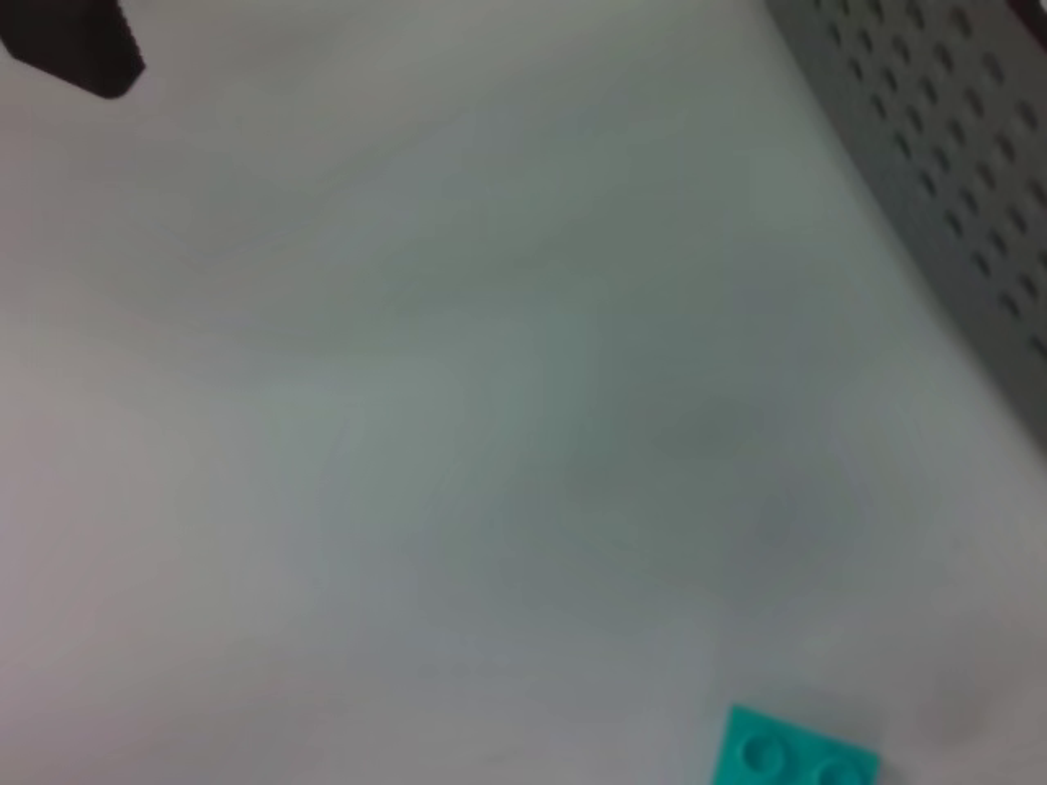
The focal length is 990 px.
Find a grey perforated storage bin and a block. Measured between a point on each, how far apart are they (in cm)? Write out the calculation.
Grey perforated storage bin: at (928, 85), depth ≈ 18.6 cm
Block: at (764, 751), depth ≈ 21.7 cm
Offset across the image ≈ 13.7 cm
Depth offset = 21.7 − 18.6 = 3.1 cm
Straight-line distance = √(offset across the image² + depth offset²) = √(13.7² + 3.1²) = 14.0 cm
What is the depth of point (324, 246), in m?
0.267
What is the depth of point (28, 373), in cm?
26.5
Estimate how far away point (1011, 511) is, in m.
0.229
